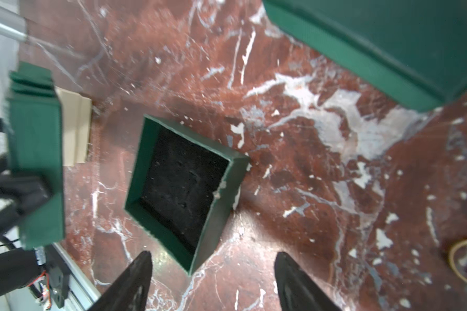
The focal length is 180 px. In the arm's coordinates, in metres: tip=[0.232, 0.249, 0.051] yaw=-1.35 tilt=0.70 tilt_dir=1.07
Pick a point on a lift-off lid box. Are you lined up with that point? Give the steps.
Lift-off lid box: at (184, 187)
Going straight down, the gripper lands at: (244, 230)
Offset right in the picture ≈ -0.043 m
Offset up in the picture ≈ 0.028 m
Picture right, in the arm's axes = (cos(yaw), sin(yaw)) = (cos(-1.35), sin(-1.35)) = (0.219, -0.976)
Picture up, in the arm's axes = (-sin(yaw), cos(yaw)) = (0.976, 0.219)
Move = offset right × picture right + offset up × picture up = -0.043 × (0.219, -0.976) + 0.028 × (0.976, 0.219) = (0.018, 0.048) m
Goal = tip + move = (0.232, 0.249) + (0.018, 0.048) = (0.250, 0.297) m
Distance to move = √(0.018² + 0.048²) = 0.051 m
Lined up (within 0.02 m)? 0.051 ≥ 0.02, so no
